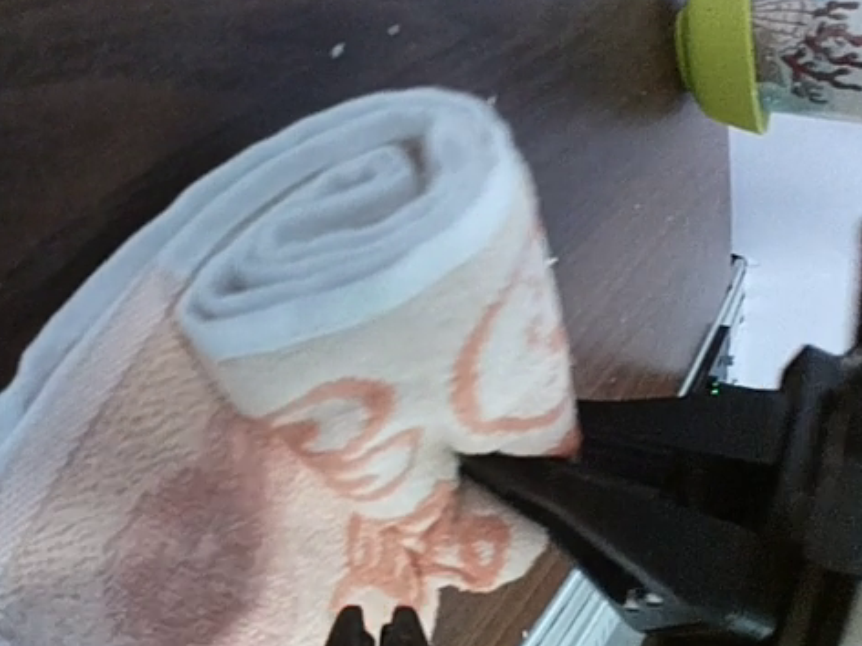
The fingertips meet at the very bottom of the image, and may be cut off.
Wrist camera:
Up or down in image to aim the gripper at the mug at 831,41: up
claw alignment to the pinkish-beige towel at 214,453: 2.8 cm to the left / 2.3 cm up
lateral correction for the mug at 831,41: right
